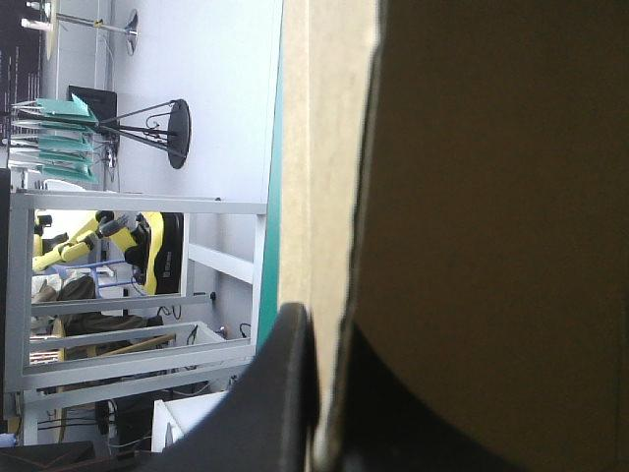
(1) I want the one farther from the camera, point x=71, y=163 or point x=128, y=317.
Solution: Of point x=71, y=163 and point x=128, y=317, the one sitting further away is point x=71, y=163.
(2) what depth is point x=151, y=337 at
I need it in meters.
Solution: From the viewpoint of this photo, point x=151, y=337 is 3.12 metres away.
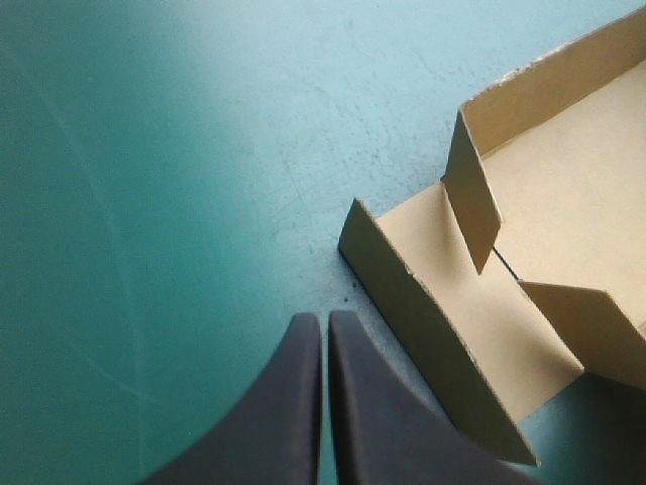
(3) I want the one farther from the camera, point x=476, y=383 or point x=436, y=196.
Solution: Of point x=476, y=383 and point x=436, y=196, the one sitting further away is point x=436, y=196.
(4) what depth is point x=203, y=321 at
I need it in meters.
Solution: From the viewpoint of this photo, point x=203, y=321 is 0.39 metres away.
